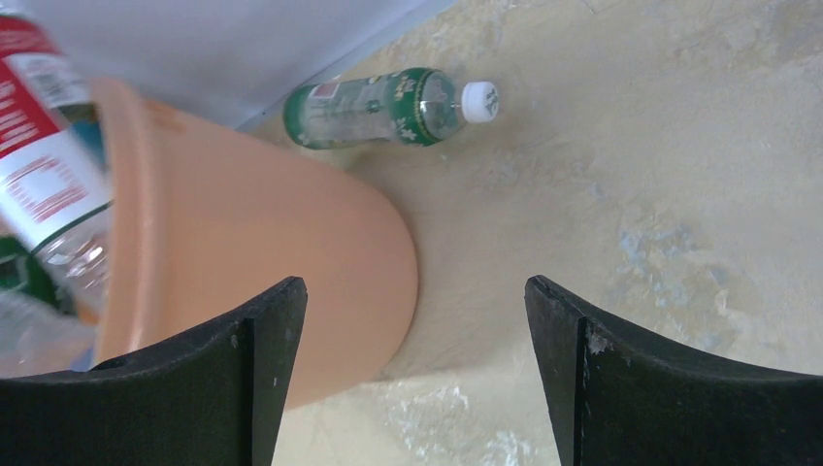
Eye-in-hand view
(1) Using the label as the anchor, which vertical direction in the image is the green-labelled bottle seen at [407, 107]? Answer up or down.
Solution: up
(2) depth relative to the camera, the green-labelled bottle vs the label: farther or closer?
Solution: farther
(3) relative to the label, is the green-labelled bottle left or right in the picture?
Solution: right
